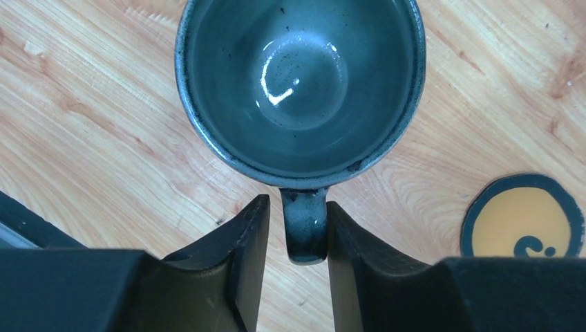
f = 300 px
* **nearer item, the spot at (506,107) vs the spot at (66,277):** spot at (66,277)
* **farther target (the spot at (507,230), the spot at (300,128)):** spot at (507,230)
* **depth at the spot at (363,113) (cm):** 11.8
* **dist the spot at (300,128) to the spot at (363,113) (cm):** 2.7
